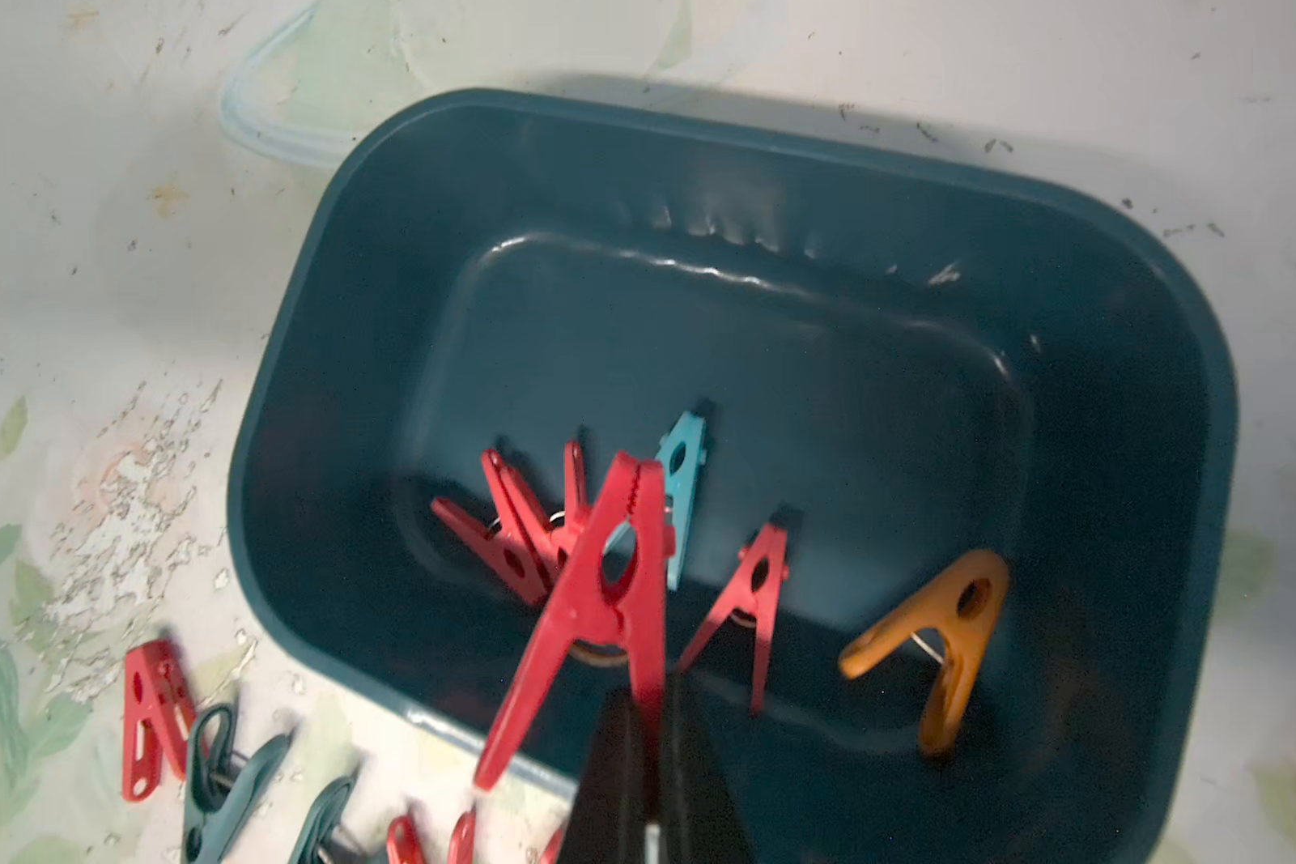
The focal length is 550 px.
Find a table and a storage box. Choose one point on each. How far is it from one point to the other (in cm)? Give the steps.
Table: pixel (107, 145), depth ~ 29.4 cm
Storage box: pixel (291, 397), depth ~ 17.5 cm
Gap across the image ~ 21.6 cm
Depth gap = 29.4 - 17.5 = 11.9 cm
Straight-line distance = sqrt(gap across the image**2 + depth gap**2) = sqrt(21.6**2 + 11.9**2) = 24.7 cm
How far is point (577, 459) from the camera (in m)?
0.21
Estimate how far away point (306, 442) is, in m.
0.18
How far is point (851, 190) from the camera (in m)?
0.15
